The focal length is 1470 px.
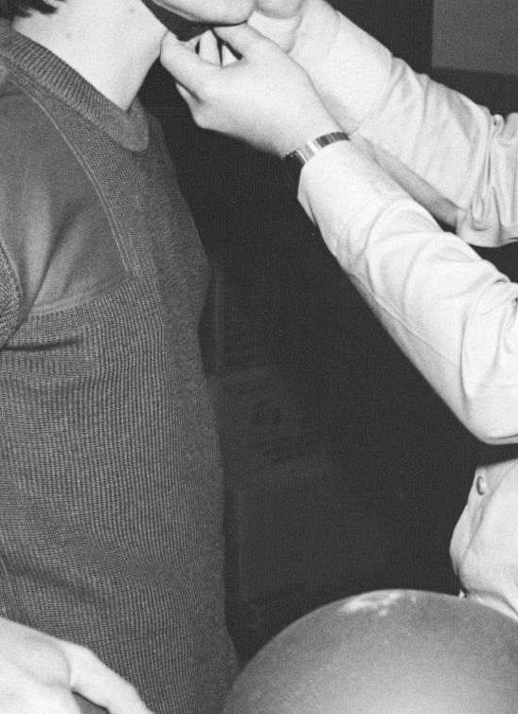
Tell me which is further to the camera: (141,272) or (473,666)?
(141,272)

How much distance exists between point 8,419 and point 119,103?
1.19ft

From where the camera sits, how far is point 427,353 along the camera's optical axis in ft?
4.53

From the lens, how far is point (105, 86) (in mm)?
1530

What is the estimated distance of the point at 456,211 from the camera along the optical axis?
1.96 m

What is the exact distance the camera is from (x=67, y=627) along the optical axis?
147cm

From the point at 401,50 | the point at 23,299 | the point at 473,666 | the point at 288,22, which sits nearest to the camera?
the point at 473,666

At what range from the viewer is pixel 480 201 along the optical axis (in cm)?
195

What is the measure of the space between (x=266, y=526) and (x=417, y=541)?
1.52ft

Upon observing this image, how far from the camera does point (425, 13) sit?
132 inches

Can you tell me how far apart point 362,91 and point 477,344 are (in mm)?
610

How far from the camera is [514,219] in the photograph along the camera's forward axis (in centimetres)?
196

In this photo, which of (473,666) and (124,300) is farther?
(124,300)

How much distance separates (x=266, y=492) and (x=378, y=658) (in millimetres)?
2270

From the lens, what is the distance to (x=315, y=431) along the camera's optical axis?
11.0 feet

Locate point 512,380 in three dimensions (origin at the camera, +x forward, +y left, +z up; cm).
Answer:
(132, -23, -2)

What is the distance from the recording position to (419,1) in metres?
3.33

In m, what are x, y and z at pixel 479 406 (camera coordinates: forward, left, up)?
(1.35, -0.20, -0.05)

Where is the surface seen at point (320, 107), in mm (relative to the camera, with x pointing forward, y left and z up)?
(1458, -61, 245)

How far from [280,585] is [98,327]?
1992mm

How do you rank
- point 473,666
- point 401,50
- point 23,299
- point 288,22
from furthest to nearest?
point 401,50
point 288,22
point 23,299
point 473,666

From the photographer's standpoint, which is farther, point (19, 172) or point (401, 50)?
point (401, 50)

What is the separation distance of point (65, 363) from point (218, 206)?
1643mm
